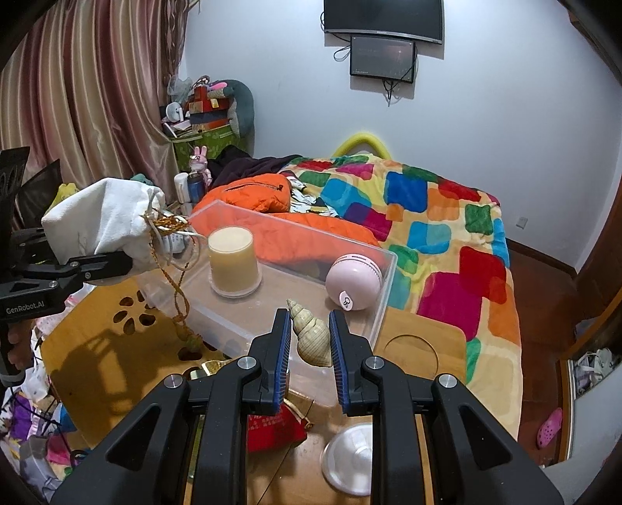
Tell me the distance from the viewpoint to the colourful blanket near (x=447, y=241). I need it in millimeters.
552 millimeters
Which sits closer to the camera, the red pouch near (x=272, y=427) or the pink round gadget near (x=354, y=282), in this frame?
the red pouch
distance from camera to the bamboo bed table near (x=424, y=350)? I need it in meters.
0.240 meters
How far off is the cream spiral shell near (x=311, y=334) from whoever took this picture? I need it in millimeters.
110 millimeters
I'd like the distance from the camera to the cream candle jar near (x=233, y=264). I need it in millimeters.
252 millimeters
